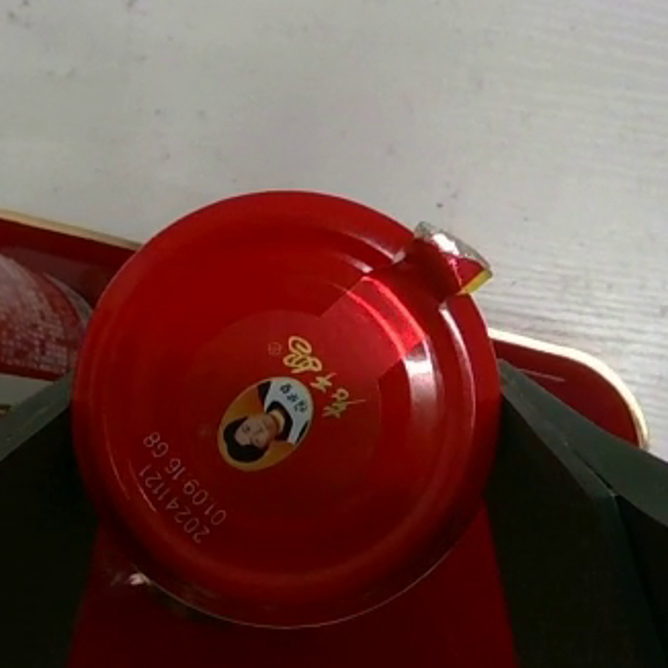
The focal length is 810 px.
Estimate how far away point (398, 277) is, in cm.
12.4
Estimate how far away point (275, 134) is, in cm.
28.1
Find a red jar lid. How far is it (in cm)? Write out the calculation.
Pixel: (285, 384)
Endpoints: (286, 193), (286, 625)
Apparent span = 625 − 193 = 432 px
Physical span ≈ 6.4 cm
Distance from the camera = focal length × physical span / apparent span = 810 × 6.4 / 432 = 12.0 cm
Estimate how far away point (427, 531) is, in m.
0.116
